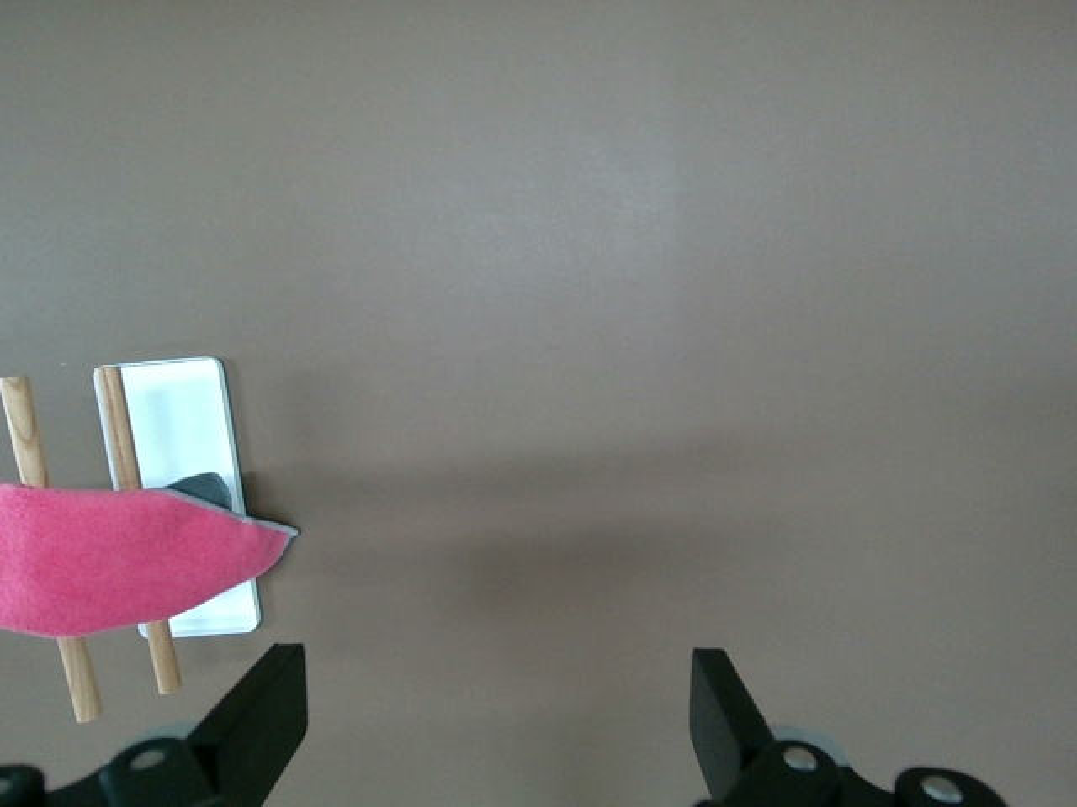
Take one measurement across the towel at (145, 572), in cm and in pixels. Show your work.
True size ~ 9.0 cm
Edge pixels: (144, 621), (149, 490)
Size in the image = sqrt((149 - 144)**2 + (621 - 490)**2) = 131 px
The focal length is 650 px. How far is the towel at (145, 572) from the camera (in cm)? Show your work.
Depth = focal length * true size / size in the image = 650 * 9.0 / 131 = 44.7 cm
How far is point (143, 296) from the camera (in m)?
0.53
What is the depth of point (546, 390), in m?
0.53
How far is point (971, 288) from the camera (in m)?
0.51
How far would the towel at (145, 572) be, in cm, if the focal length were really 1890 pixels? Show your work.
Depth = focal length * true size / size in the image = 1890 * 9.0 / 131 = 129.8 cm
